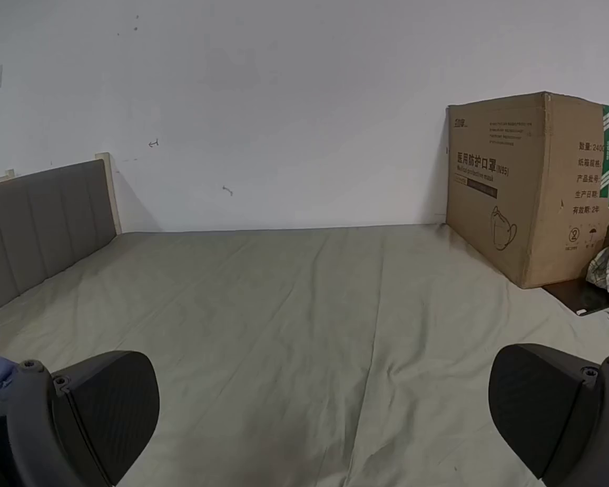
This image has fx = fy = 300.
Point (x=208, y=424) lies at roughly 38 centimetres from the camera.
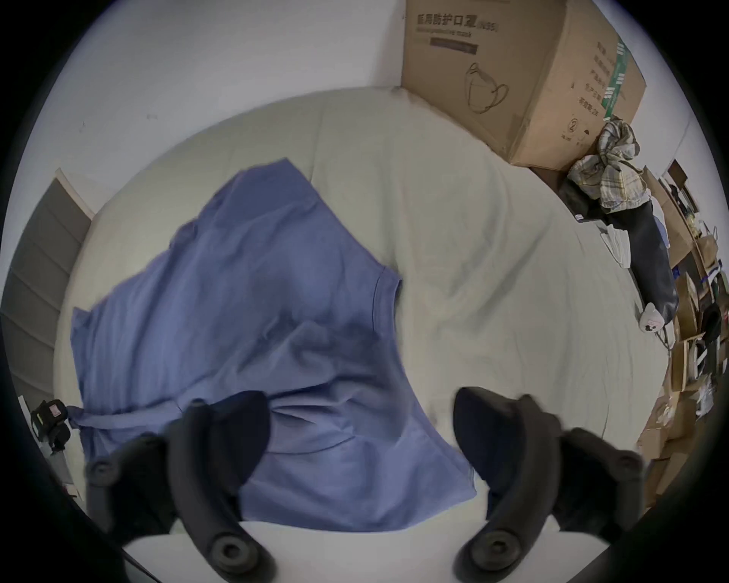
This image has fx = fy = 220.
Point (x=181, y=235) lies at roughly 24 centimetres from the camera.
